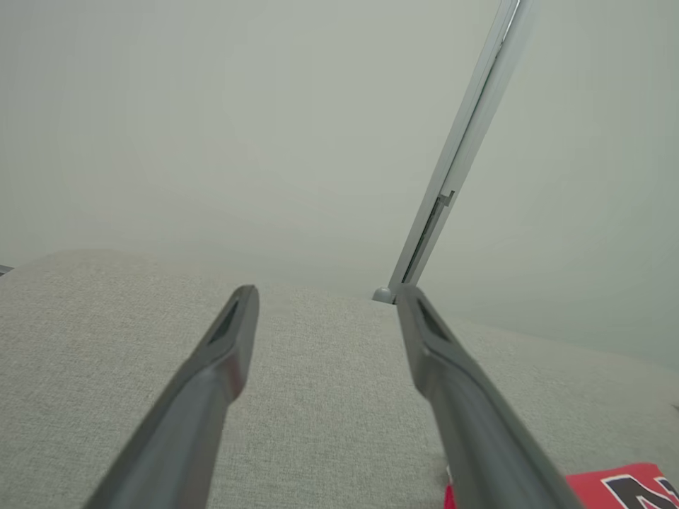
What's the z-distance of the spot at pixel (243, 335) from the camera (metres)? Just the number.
0.087
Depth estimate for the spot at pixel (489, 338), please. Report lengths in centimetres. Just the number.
48.7
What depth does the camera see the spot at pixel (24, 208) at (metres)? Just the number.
0.730
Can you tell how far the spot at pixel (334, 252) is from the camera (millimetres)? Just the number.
803
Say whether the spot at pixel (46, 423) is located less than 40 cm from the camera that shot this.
yes
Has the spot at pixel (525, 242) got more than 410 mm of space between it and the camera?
yes
